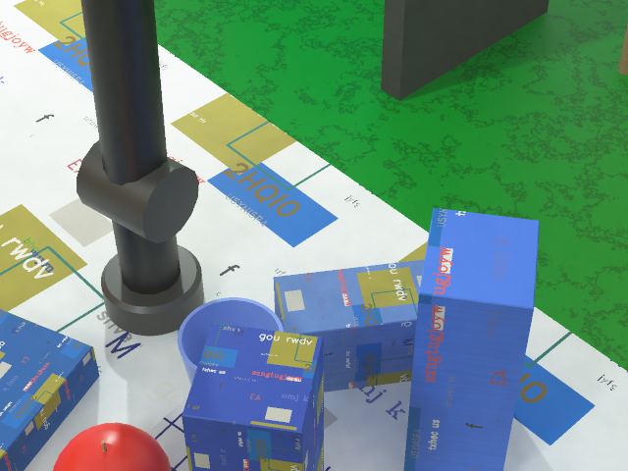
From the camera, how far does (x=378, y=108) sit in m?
2.221

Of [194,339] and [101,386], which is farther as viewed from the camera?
[101,386]

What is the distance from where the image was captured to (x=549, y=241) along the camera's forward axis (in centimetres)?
195.7

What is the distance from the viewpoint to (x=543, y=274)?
190.3 centimetres

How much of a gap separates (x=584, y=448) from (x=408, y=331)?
159 mm

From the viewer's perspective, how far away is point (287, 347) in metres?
0.679

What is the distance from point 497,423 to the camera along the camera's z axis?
0.793 metres

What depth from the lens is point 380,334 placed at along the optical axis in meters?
0.869

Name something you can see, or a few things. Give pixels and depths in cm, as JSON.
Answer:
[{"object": "box", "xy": [356, 320], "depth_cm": 86.4}]

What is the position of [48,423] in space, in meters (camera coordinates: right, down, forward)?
(-0.200, 0.141, 0.868)

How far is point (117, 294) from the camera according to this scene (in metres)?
0.937

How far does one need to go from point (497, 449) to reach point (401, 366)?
0.117 meters

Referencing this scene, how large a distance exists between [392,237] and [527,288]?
0.321 m

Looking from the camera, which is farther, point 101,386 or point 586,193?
point 586,193

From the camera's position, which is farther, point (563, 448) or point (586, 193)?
point (586, 193)

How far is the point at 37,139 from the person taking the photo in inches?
44.63

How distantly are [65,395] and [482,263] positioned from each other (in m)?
0.346

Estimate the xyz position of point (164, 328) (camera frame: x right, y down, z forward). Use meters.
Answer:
(-0.122, 0.076, 0.942)
